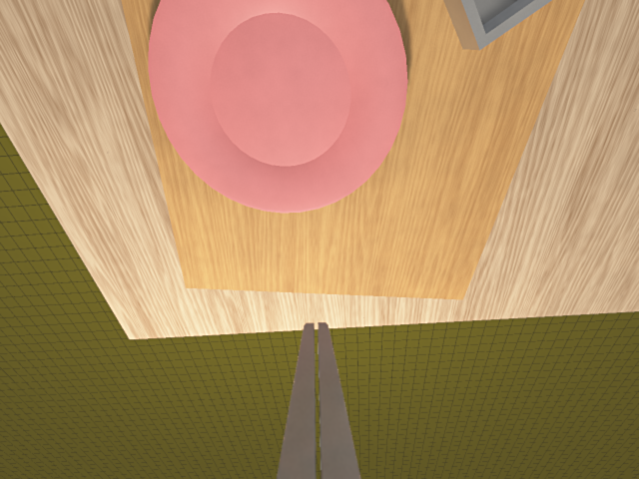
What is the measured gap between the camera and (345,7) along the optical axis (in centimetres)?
23.5

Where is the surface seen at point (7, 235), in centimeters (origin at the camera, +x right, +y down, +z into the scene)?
(-117.0, -1.7, 118.2)

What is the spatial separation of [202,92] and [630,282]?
537 mm

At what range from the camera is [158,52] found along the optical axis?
24.8cm

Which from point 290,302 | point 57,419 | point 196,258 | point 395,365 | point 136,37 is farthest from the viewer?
point 57,419

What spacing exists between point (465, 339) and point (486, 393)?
49.5 cm

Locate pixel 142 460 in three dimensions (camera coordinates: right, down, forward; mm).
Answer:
(-1210, 1510, 2152)

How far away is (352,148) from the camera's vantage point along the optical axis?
29.3 centimetres

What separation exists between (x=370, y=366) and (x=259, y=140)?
1541 mm

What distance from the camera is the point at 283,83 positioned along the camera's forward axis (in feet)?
0.88

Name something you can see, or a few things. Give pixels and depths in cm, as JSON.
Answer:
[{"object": "plate", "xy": [279, 95], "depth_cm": 27.4}]

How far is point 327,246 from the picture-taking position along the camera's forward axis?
1.194 ft

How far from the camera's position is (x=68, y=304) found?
137.4 centimetres

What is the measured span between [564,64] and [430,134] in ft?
0.39

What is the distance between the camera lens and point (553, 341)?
4.945 feet

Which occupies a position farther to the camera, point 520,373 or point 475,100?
point 520,373

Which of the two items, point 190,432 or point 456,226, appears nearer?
point 456,226

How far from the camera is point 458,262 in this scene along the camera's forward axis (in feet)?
1.24
